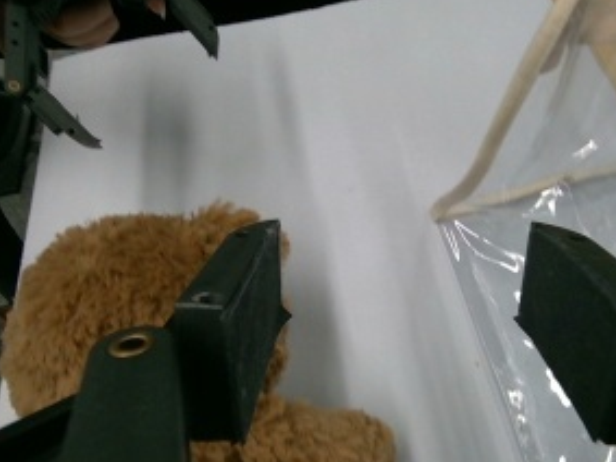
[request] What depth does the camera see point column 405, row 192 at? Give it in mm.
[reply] 365 mm
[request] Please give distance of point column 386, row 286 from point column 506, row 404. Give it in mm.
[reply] 106 mm
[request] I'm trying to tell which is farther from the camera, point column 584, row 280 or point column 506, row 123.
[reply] point column 506, row 123
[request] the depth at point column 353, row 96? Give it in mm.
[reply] 423 mm
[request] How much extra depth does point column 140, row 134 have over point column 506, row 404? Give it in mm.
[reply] 153 mm
